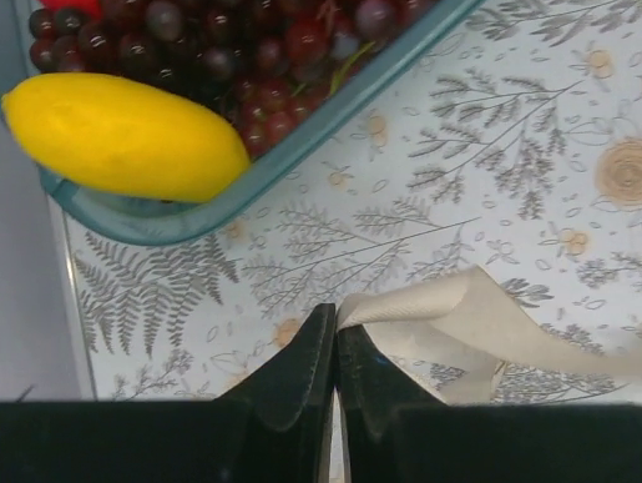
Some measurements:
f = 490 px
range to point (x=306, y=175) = 32.6 centimetres
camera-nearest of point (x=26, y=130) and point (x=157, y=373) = point (x=26, y=130)
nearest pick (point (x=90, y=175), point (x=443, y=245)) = point (x=90, y=175)
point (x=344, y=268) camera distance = 31.9 centimetres
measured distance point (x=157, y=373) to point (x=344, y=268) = 15.4 centimetres
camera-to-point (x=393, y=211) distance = 31.3 centimetres
